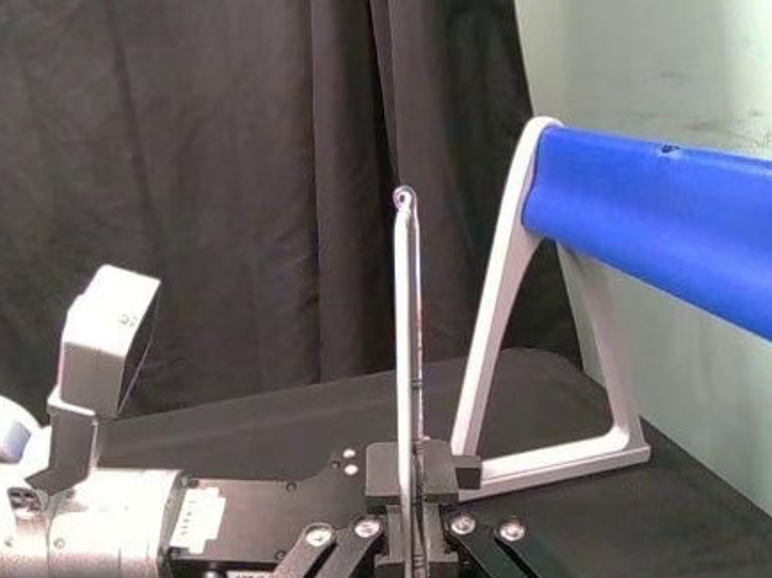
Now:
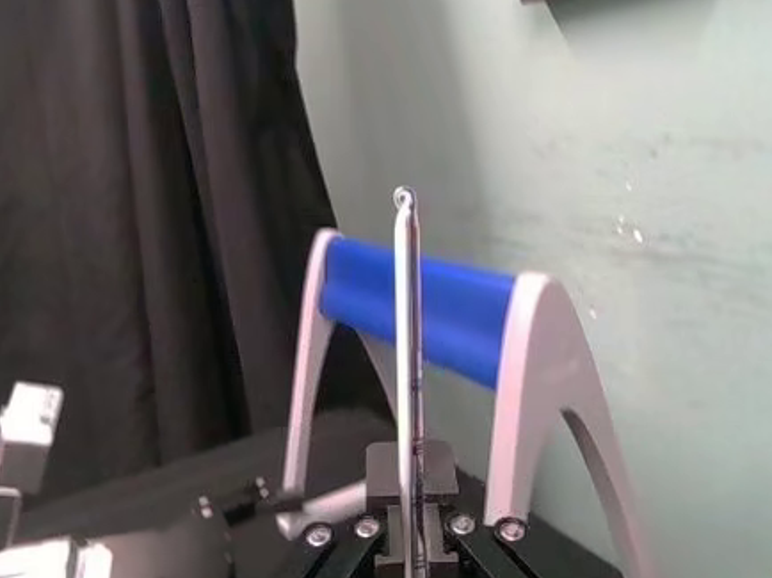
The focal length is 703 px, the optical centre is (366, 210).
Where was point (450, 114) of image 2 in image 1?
[700, 1]
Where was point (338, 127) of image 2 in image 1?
[546, 24]
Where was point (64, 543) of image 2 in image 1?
[170, 477]
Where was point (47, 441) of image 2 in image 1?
[122, 349]
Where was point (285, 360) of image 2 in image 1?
[463, 283]
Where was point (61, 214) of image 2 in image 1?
[237, 103]
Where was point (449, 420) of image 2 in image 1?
[646, 376]
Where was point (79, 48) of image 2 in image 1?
out of view
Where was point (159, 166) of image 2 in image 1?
[340, 53]
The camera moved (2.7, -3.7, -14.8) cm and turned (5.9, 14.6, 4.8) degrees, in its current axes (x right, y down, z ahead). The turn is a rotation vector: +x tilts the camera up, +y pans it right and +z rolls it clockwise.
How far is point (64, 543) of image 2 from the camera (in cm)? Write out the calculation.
Same point in image 1: (170, 477)
Lens distortion: small
Without the rotation = (170, 477) rotated by (-5.9, -14.6, -4.8) degrees = (-28, 627)
Disparity in x = -28 - 64 = -92 px
Pixels from centre = -28 - 366 = -394 px
Depth = (focal length * move right - pixels from centre * move ahead) / disparity = (703 * 2.7 - (-394) * (-14.8)) / (-92) = (1898.1 - 5831.2) / (-92) = -3933.1 / (-92) = 42.8 cm
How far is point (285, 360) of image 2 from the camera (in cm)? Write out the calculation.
Same point in image 1: (463, 283)
Lens distortion: small
Without the rotation = (463, 283) rotated by (-5.9, -14.6, -4.8) degrees = (292, 356)
Disparity in x = 292 - 285 = 7 px, too small to triangulate
Estimated depth: about 106.9 cm
